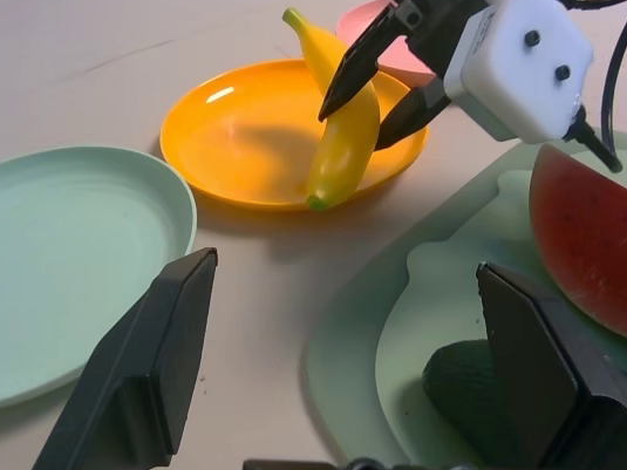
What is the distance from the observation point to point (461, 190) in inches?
13.02

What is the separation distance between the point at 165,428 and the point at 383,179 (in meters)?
0.26

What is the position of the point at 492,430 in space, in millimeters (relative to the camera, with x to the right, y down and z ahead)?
(66, 72, 167)

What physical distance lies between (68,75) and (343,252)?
1.240 feet

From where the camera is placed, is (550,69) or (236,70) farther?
(236,70)

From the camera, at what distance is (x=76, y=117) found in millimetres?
431

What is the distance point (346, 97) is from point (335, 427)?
18.9cm

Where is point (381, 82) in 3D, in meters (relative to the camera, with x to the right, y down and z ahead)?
(0.059, -0.132, 0.406)

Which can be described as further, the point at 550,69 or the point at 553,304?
the point at 550,69

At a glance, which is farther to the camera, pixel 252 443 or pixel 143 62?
pixel 143 62

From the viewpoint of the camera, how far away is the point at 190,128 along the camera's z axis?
384 millimetres

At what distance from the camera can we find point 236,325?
269mm

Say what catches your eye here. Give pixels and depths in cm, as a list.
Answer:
- round yellow plastic plate (233, 158): 36.4 cm
- curved yellow banana (342, 163): 29.3 cm

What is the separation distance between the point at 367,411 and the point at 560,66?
0.565ft

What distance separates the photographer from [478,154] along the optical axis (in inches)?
14.09

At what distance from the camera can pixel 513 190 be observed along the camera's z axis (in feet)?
1.06

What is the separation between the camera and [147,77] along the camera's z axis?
0.47m

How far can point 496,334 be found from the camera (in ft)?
0.37
